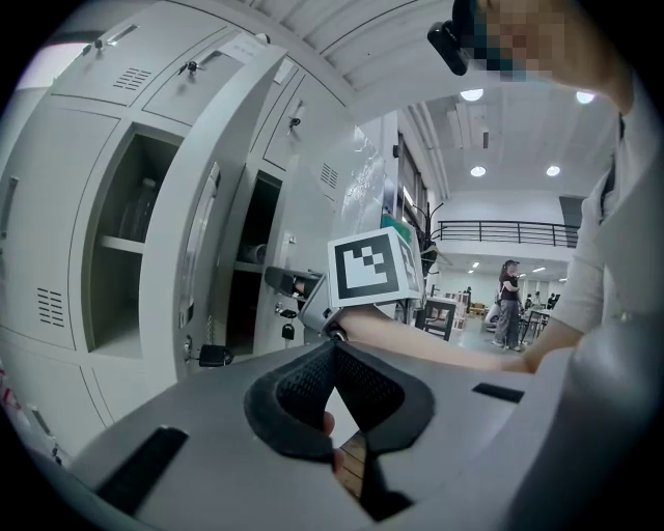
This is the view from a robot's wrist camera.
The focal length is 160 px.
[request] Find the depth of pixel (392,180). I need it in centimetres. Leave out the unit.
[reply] 189.2
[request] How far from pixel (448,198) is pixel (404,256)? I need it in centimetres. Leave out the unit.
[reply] 770.2
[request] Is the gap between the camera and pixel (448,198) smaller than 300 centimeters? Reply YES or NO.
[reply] NO.
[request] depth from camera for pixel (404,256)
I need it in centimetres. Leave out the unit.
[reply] 12.9
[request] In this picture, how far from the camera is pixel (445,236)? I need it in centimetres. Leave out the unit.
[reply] 550.8
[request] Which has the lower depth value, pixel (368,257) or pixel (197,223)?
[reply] pixel (197,223)
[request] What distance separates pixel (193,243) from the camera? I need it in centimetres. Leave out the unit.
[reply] 7.8
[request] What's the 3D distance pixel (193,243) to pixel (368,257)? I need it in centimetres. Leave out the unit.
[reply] 12.9
